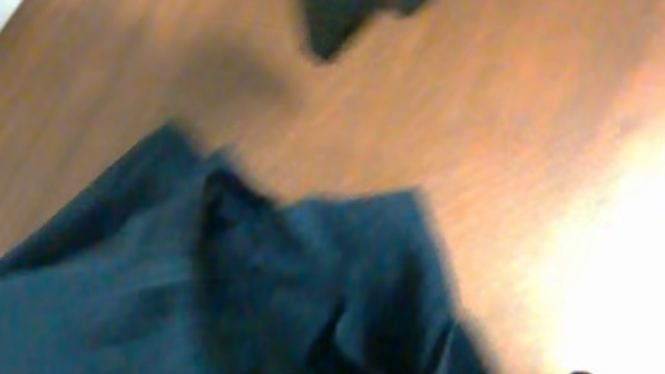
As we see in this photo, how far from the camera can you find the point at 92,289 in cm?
30.7

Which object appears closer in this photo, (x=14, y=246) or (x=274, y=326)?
(x=274, y=326)

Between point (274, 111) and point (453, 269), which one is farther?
point (274, 111)

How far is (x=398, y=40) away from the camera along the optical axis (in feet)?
1.193

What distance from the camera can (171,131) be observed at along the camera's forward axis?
1.141ft

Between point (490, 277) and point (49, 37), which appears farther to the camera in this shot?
point (49, 37)

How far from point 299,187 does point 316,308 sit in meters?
0.073

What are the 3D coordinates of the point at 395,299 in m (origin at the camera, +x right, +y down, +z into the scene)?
(0.033, 0.061, 0.293)

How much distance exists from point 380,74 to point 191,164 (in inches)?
5.24

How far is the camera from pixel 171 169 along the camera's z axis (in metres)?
0.336

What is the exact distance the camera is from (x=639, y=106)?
13.10 inches

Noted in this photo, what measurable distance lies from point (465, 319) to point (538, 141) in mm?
117

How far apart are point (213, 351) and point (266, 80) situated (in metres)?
0.175

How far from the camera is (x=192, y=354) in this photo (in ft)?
0.944

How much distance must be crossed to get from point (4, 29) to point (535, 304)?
40.9cm

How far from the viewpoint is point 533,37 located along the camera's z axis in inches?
14.07

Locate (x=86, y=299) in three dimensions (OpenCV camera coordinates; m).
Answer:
(-0.144, 0.066, 0.305)

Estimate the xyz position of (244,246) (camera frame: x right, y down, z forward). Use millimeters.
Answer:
(-51, 35, 312)

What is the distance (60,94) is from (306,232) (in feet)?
0.663

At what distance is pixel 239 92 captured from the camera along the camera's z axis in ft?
1.168

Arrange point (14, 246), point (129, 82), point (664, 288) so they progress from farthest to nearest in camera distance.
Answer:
point (129, 82)
point (14, 246)
point (664, 288)

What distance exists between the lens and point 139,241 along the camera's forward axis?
1.044 ft

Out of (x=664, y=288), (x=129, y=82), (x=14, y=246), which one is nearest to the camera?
(x=664, y=288)
